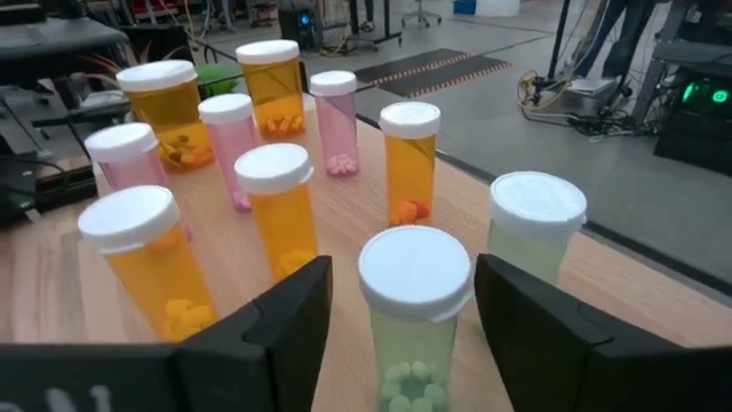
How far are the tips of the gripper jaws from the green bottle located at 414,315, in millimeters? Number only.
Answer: 28
